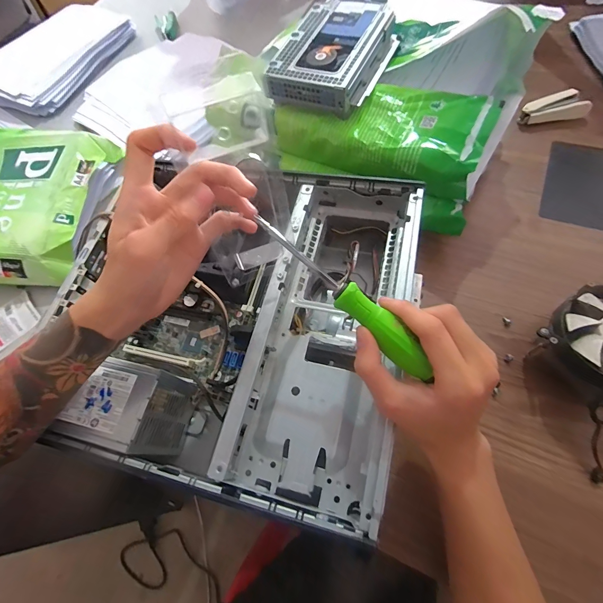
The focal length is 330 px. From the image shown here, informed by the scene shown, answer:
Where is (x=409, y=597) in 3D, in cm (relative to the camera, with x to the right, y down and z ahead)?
(14.4, 39.6, 44.4)

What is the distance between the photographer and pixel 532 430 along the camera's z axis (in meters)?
0.335

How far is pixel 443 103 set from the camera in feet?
1.246

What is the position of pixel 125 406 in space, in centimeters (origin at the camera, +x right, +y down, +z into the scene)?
(-15.8, 9.4, 29.9)

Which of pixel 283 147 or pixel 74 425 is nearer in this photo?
pixel 74 425

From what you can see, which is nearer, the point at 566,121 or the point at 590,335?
the point at 590,335

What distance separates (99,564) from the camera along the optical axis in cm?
104.3

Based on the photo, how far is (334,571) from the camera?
436mm

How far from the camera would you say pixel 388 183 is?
0.371m

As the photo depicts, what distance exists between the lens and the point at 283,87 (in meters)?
0.408

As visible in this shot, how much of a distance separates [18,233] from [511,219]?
26.57 inches

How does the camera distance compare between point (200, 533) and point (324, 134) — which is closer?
point (324, 134)

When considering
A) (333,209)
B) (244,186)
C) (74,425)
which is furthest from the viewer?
(333,209)

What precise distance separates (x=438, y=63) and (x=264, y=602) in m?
0.745

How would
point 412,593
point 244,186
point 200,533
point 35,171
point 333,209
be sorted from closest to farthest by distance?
point 244,186 → point 333,209 → point 412,593 → point 35,171 → point 200,533

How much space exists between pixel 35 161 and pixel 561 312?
2.374 ft

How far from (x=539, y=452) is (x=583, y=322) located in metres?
0.133

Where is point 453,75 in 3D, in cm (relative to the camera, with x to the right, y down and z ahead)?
(18.9, -28.2, 41.4)

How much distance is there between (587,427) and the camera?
12.52 inches

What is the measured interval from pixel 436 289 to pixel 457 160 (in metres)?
0.151

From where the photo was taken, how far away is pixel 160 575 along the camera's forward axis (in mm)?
997

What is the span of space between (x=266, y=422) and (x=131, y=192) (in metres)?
0.217

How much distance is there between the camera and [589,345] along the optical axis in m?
0.305
